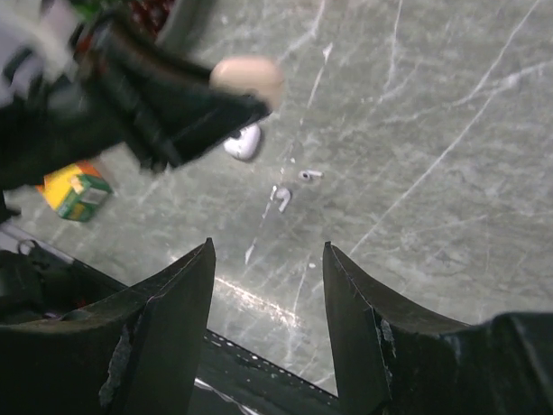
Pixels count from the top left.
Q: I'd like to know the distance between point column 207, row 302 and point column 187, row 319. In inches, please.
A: Best guess: 1.2in.
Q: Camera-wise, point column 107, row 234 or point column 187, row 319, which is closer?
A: Point column 187, row 319.
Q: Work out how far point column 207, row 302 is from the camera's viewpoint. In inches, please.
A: Somewhere near 5.4in.
